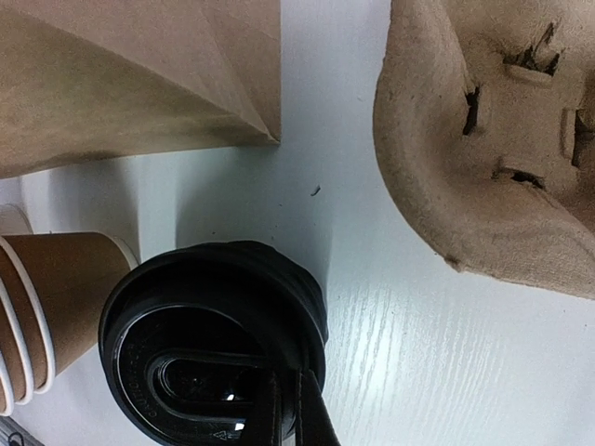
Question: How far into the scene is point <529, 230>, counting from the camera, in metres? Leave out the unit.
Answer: 0.061

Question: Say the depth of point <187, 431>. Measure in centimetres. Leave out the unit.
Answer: 9.9

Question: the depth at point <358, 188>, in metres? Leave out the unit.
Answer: 0.158

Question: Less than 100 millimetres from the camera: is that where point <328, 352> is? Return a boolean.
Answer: False

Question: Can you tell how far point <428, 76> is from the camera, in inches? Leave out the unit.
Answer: 2.6

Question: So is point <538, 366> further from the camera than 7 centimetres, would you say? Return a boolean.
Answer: True

